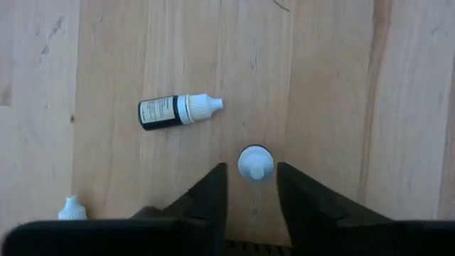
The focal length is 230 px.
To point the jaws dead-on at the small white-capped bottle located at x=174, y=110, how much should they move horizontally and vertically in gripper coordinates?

The alignment correction needed for the small white-capped bottle located at x=174, y=110 in the gripper frame is 4.0 cm to the left and 2.3 cm up.

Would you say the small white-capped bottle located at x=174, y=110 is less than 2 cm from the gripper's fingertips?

nope

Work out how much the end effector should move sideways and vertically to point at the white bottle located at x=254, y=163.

Shift it 0.1 cm to the right and 0.7 cm up.

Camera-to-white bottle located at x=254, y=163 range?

Roughly 10.2 cm from the viewpoint.

